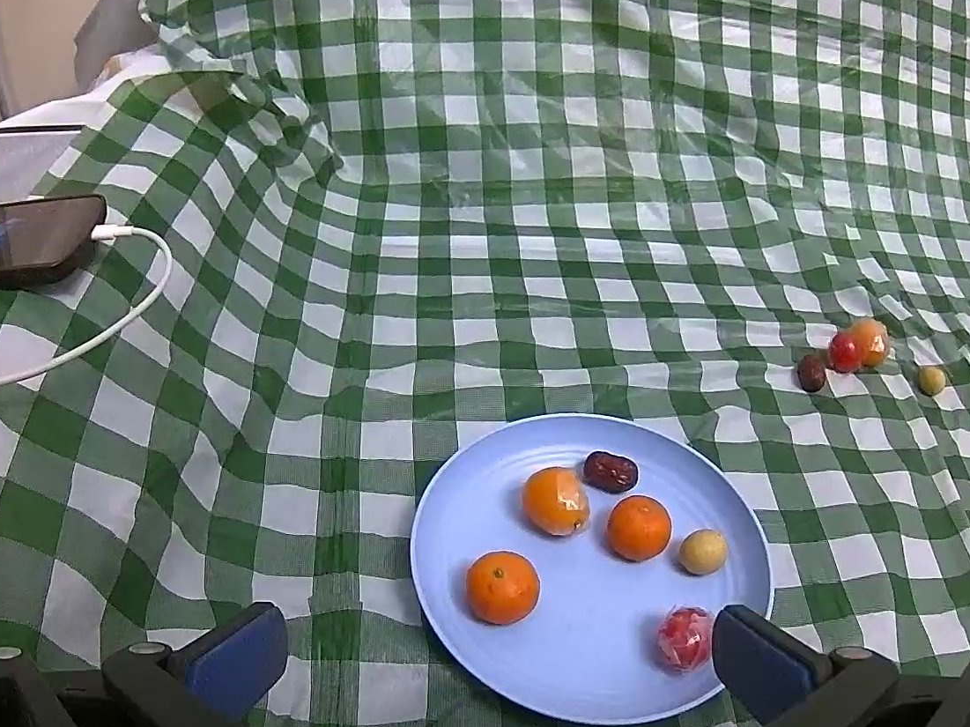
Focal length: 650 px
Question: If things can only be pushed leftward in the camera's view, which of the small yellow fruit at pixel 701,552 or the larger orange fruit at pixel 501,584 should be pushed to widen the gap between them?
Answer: The larger orange fruit

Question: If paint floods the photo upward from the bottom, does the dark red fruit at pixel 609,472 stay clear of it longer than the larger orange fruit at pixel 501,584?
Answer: Yes

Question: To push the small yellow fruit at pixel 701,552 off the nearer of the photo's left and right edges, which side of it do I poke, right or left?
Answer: Left

